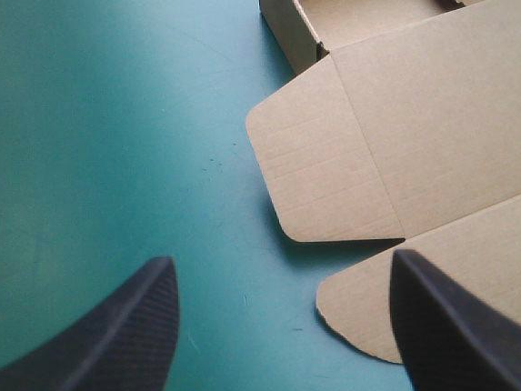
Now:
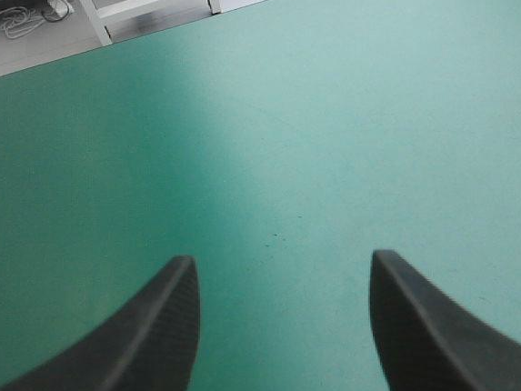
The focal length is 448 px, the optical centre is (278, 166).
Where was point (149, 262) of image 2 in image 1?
[94, 185]
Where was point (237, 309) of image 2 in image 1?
[180, 224]
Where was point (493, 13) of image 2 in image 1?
out of view
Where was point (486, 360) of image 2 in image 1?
on the gripper
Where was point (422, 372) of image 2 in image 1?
on the gripper
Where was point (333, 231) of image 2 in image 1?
hidden
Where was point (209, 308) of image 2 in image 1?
[154, 224]
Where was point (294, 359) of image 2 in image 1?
[229, 262]
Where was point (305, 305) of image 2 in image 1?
[240, 219]
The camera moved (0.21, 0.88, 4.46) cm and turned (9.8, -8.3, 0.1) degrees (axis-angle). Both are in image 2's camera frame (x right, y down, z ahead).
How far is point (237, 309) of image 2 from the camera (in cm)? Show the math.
In image 1: (180, 224)
Lens distortion: small
Without the rotation = (180, 224) rotated by (-9.8, 8.3, -0.1) degrees = (244, 303)
Disparity in x = 244 − 237 = 7 px, too small to triangulate
Depth ≈ 37.1 cm
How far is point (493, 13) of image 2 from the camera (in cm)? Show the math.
In image 1: out of view, so can't triangulate
Depth ≈ 58.4 cm
